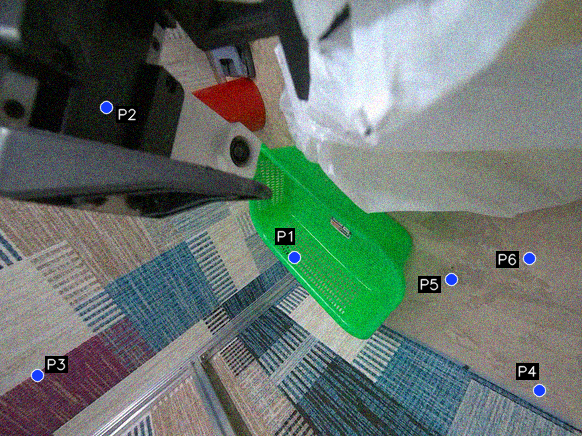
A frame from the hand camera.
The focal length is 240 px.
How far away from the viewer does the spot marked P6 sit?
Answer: 26.7 cm.
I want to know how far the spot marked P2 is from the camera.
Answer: 11.1 cm.
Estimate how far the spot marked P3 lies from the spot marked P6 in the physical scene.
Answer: 87.1 cm.
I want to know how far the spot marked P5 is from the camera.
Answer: 36.5 cm.
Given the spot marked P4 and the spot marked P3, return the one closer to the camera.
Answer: The spot marked P4.
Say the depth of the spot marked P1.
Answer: 59.3 cm.
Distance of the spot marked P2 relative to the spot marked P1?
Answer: 50.8 cm.
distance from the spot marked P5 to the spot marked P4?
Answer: 19.0 cm.
